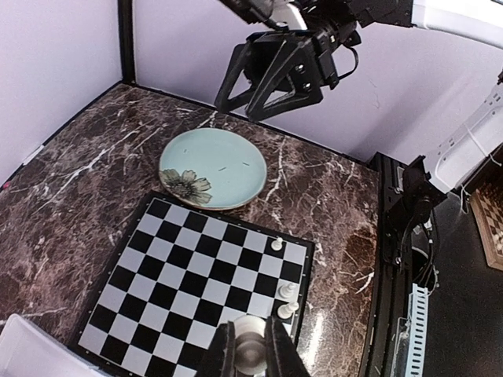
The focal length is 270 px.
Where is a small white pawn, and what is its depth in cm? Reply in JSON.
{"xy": [285, 310], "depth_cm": 31.7}
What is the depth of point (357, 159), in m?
0.672
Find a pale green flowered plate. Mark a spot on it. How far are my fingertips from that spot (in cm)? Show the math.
Where the fingertips would meet: pixel (251, 332), depth ≈ 9.2 cm
Pale green flowered plate: pixel (212, 168), depth ≈ 49.2 cm
Forward = object depth − fingertip depth = 49.2 − 9.2 = 40.0 cm
Right of the fingertips ≈ -6.1 cm
Down from the fingertips ≈ -9.3 cm
Distance = √(forward² + right² + down²) = √(40.0² + (-6.1)² + (-9.3)²) = 41.5 cm
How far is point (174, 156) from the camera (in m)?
0.490
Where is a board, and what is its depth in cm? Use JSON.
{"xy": [189, 270], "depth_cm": 35.7}
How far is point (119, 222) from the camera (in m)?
0.400
